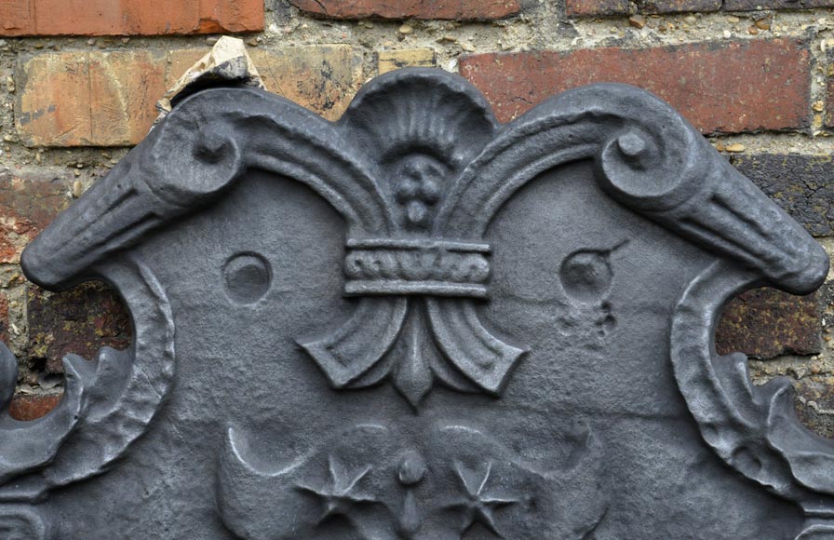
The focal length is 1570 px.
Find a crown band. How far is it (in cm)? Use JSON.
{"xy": [415, 268], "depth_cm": 93.3}
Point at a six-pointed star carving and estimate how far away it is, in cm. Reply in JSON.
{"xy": [339, 491], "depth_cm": 95.2}
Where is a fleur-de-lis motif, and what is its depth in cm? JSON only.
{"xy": [416, 249], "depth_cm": 93.2}
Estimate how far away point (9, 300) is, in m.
1.021
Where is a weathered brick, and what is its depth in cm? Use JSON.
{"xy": [666, 74], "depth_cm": 99.8}
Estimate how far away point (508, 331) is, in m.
0.951
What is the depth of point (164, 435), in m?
0.966
